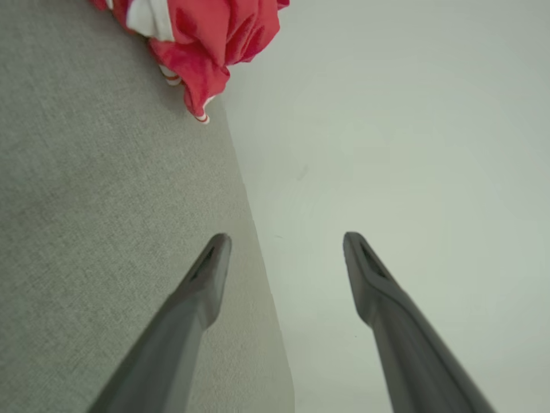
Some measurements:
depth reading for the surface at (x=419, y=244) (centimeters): 67.7
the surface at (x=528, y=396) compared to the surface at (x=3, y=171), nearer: surface at (x=3, y=171)
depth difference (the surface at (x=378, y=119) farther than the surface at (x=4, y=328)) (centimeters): 45.1
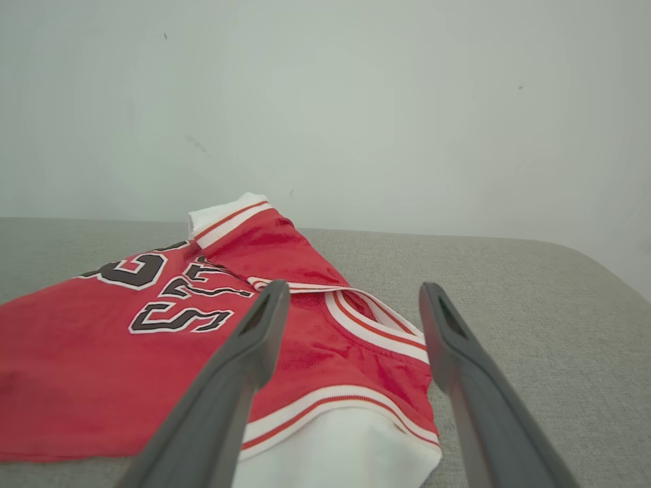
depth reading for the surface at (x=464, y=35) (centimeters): 50.5
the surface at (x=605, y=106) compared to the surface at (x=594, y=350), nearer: surface at (x=594, y=350)
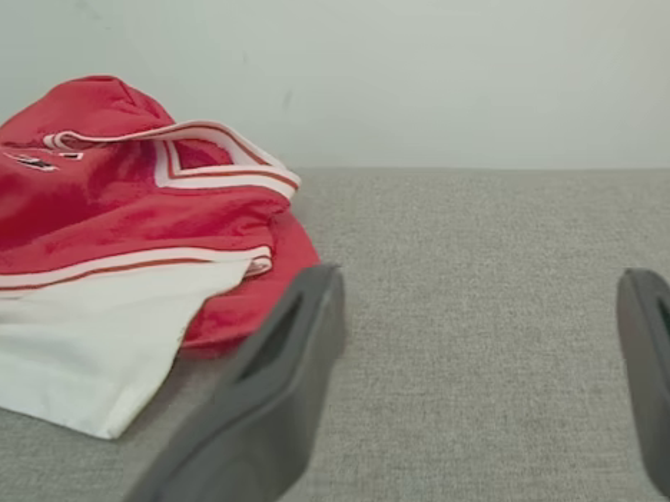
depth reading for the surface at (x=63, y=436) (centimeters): 26.4
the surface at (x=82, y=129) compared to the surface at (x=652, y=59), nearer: surface at (x=82, y=129)
